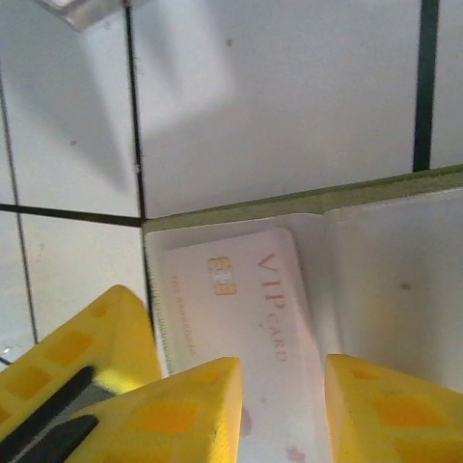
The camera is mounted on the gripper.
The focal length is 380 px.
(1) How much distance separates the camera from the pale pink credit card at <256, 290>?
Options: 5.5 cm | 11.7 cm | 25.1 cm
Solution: 11.7 cm
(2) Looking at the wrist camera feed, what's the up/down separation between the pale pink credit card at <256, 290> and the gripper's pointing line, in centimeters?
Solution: up: 0.5 cm
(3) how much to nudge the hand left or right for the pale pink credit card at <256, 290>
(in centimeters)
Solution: left: 0.8 cm
